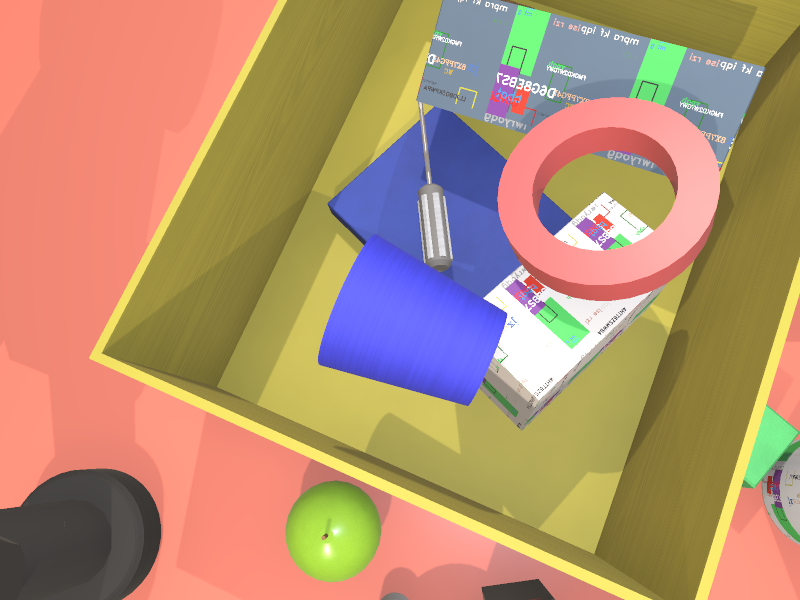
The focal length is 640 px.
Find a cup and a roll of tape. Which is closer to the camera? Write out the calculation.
Cup: at (410, 326), depth ≈ 29.9 cm
Roll of tape: at (609, 133), depth ≈ 36.3 cm
Comparison: 29.9 < 36.3
Answer: cup
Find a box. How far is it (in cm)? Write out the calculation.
Location: (574, 66)
Opposite edges: (430, 46), (740, 124)
Apparent span = √((740 − 430)² + (124 − 46)²) = 320 px
Real span ≈ 19.4 cm
Depth = focal length × real span / apparent span = 640 × 19.4 / 320 = 38.8 cm
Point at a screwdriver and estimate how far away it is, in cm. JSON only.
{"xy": [433, 215], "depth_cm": 44.7}
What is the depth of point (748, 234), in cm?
38.1
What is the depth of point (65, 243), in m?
0.507
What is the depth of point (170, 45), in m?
0.544
